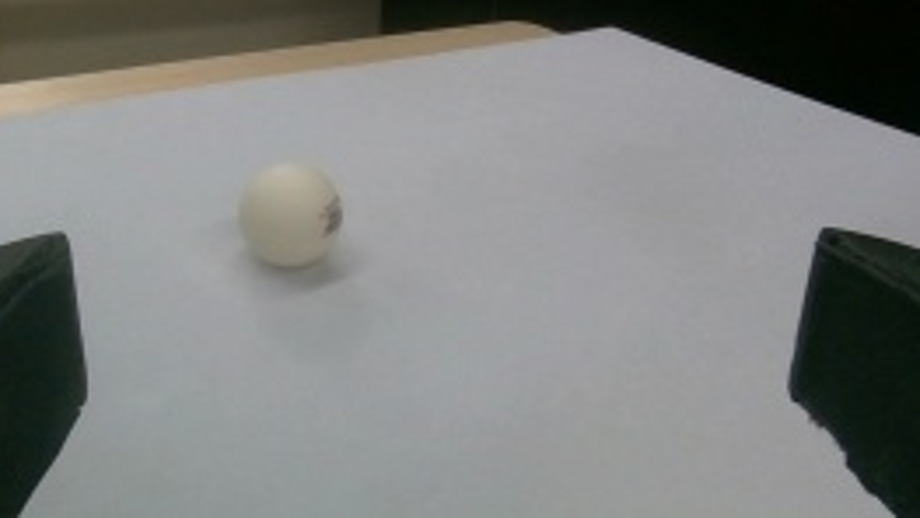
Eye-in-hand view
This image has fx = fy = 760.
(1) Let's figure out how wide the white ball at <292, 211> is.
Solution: Around 1.5 inches.
